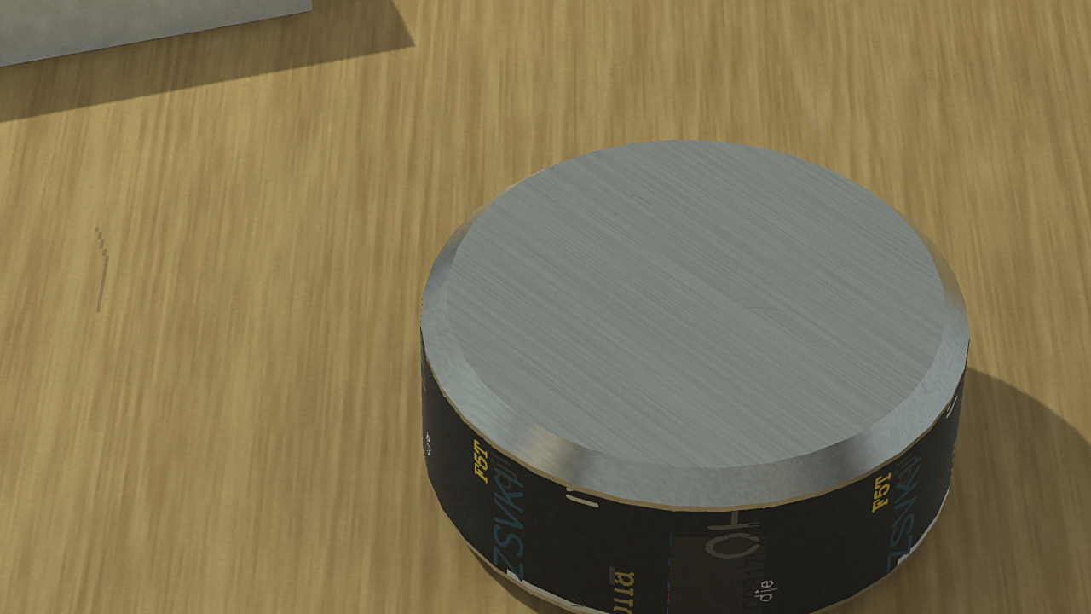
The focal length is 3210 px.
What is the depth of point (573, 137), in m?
0.58
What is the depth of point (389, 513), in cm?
50.8
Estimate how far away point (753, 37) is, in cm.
60.4
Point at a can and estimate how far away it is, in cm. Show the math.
Location: (691, 382)
Edge pixels: (421, 376), (964, 376)
Size in the image = 964 - 421 = 543 px
True size ≈ 8.3 cm
Depth = focal length · true size / size in the image = 3210 · 8.3 / 543 = 49.1 cm
